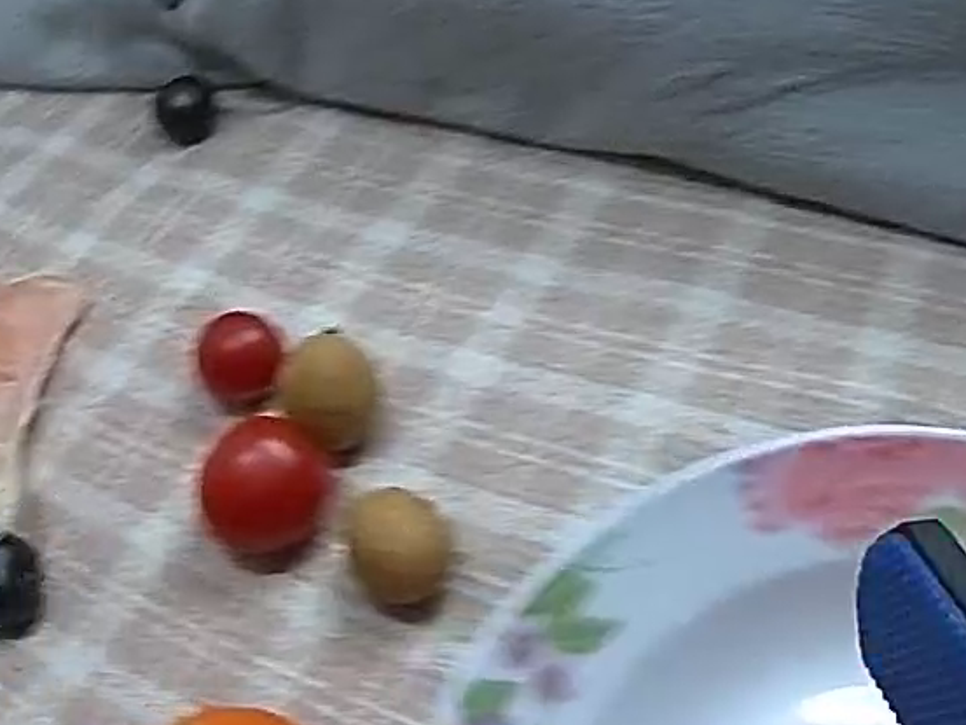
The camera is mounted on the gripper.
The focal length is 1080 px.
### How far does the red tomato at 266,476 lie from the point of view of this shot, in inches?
It's about 9.4 inches away.

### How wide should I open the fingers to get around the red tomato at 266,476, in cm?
3.2 centimetres or so.

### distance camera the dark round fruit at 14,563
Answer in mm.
The camera is 245 millimetres from the dark round fruit at 14,563.

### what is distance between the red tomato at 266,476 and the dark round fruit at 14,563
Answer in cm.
My estimate is 7.1 centimetres.

